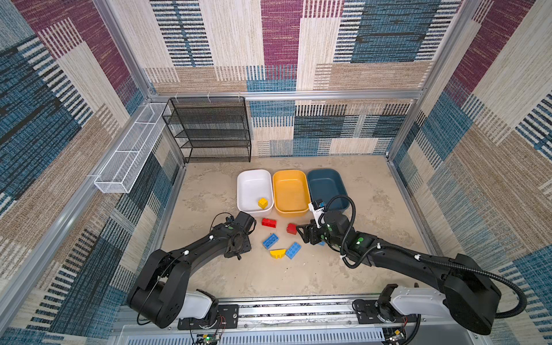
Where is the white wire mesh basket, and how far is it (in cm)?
(151, 120), 91.2 cm
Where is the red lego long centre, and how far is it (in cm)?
(265, 222), 95.4 cm
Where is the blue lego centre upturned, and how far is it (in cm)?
(271, 240), 90.8 cm
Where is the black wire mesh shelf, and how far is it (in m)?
(205, 129), 1.122 m
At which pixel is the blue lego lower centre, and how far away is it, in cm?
(294, 248), 88.7 cm
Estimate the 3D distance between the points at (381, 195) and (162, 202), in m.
1.070
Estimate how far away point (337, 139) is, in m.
1.188
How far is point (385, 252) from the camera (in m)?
0.554
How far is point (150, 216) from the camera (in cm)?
96.3
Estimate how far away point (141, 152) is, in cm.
72.9
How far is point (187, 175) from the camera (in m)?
1.167
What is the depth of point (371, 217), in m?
0.998
